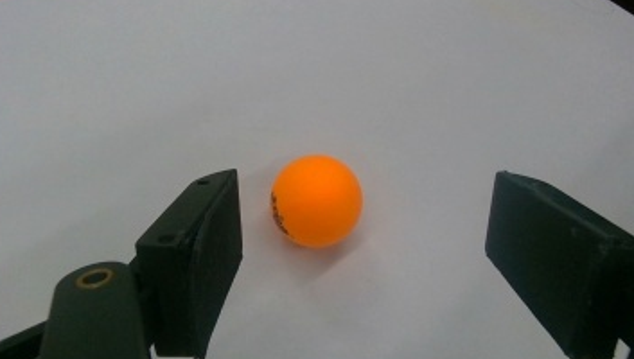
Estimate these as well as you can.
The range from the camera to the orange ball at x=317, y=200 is 158 millimeters.
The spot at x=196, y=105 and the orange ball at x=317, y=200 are 99 millimeters apart.
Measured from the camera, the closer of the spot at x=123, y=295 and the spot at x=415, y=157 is the spot at x=123, y=295.
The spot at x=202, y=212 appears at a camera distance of 79 millimeters.
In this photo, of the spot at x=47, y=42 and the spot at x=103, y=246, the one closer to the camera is the spot at x=103, y=246.
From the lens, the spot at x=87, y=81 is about 210 millimeters away.
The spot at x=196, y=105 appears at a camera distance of 215 millimeters.
